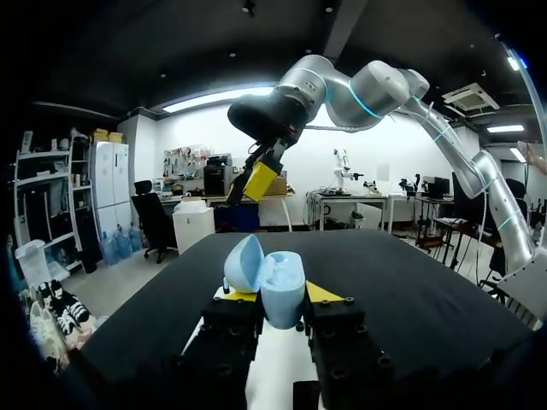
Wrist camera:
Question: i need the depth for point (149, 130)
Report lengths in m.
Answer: Around 2.63 m

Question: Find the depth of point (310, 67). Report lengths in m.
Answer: Around 0.26 m

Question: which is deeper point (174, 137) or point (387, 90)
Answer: Point (174, 137)

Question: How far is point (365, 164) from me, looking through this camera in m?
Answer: Around 2.90 m

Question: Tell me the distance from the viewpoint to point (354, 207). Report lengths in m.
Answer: Around 3.08 m

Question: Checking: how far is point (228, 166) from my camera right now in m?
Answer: Around 2.64 m

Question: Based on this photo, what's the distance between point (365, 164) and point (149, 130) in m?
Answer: Around 4.36 m

